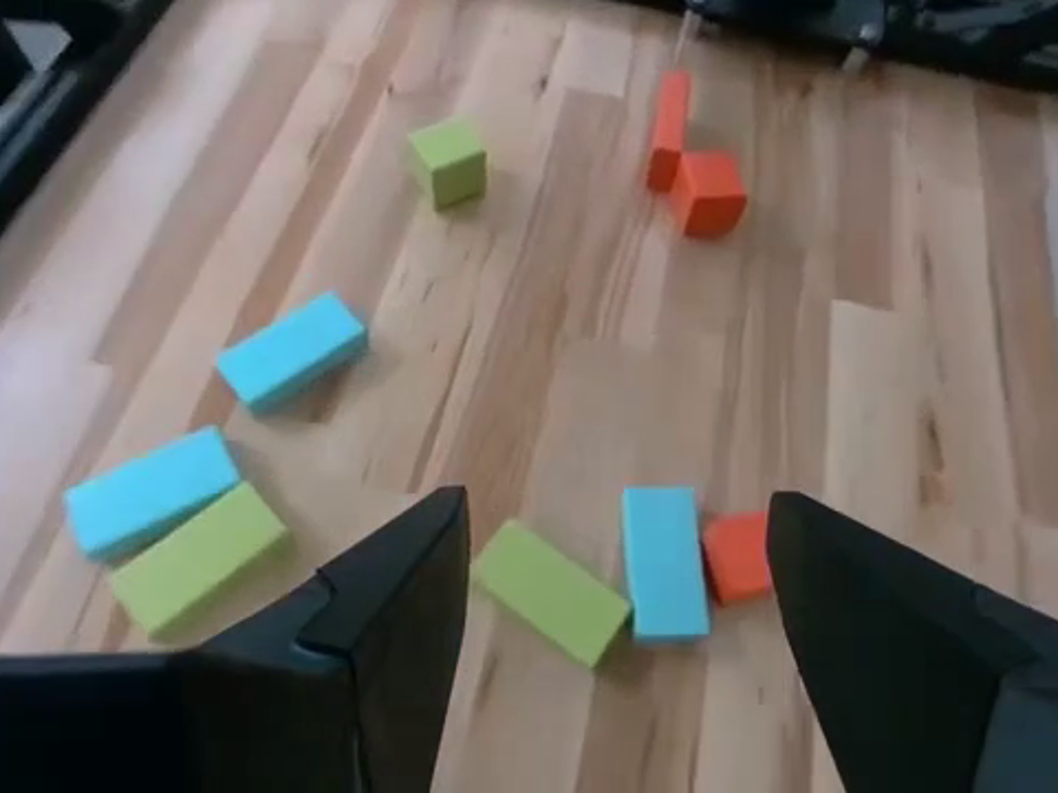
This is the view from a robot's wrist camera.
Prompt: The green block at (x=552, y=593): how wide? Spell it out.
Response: one inch

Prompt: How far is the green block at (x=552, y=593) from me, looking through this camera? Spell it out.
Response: eleven inches

